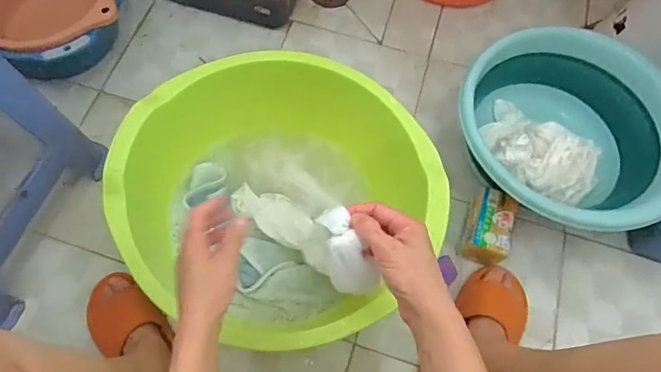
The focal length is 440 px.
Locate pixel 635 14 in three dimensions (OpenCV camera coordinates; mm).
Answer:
(551, -312, 906)

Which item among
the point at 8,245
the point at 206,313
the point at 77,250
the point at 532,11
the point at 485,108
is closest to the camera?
the point at 206,313

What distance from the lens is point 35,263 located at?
0.673 meters

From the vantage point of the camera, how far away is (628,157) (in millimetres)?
832

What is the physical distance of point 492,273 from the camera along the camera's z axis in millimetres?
737

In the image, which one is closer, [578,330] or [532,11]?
[578,330]

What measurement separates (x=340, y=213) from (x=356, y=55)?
0.582m

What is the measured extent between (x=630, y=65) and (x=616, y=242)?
0.980 ft

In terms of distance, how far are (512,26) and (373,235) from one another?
78.9 centimetres

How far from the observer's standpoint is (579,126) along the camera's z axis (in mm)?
880

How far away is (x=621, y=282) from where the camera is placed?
0.796m

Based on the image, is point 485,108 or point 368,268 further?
point 485,108

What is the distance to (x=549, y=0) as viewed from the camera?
40.88 inches

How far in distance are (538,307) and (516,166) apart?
234 mm

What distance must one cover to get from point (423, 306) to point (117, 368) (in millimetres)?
306

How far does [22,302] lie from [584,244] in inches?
37.29

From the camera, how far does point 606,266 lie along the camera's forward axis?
2.627 ft

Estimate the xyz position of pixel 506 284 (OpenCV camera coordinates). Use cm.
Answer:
(27.3, 15.8, 72.9)

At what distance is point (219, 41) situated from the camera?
883 millimetres

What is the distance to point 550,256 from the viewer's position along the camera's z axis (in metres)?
0.804

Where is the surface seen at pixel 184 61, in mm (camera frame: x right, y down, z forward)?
(-292, -245, 859)

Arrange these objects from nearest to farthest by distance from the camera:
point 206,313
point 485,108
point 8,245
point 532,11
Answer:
point 206,313 → point 8,245 → point 485,108 → point 532,11

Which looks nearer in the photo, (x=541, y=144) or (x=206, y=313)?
(x=206, y=313)
